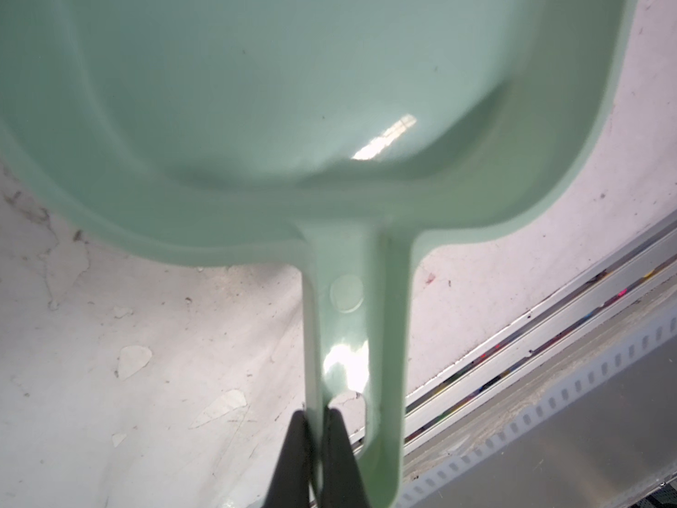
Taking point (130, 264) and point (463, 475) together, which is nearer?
point (130, 264)

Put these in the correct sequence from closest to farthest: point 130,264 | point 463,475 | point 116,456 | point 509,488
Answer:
point 130,264 → point 116,456 → point 463,475 → point 509,488

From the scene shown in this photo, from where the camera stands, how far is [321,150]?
9.6 cm

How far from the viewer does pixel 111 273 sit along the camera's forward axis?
9.8cm

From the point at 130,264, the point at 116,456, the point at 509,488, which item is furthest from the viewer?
the point at 509,488

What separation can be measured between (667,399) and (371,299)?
0.39 meters

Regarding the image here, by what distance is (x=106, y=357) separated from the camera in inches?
4.43

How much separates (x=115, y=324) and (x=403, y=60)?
12.7 centimetres

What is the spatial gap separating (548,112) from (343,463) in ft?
0.35

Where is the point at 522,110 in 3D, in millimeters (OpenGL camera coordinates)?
(57, 42, -101)

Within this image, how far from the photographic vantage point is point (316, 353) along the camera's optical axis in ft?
0.26

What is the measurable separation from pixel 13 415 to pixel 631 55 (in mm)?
266

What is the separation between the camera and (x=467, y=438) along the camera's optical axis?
0.23 meters

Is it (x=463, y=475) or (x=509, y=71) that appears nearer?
(x=509, y=71)

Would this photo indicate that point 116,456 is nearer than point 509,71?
No

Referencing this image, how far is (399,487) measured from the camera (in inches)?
3.61

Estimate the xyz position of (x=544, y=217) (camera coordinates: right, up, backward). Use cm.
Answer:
(9.3, 1.5, -14.8)

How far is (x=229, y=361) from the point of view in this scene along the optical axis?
13.1cm

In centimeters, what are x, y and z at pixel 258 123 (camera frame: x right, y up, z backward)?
(-2.3, 3.5, -8.8)

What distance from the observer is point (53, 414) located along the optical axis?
11.7 cm

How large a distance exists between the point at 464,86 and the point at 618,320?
0.677ft

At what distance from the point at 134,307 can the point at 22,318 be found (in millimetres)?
34

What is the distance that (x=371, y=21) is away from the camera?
0.285ft
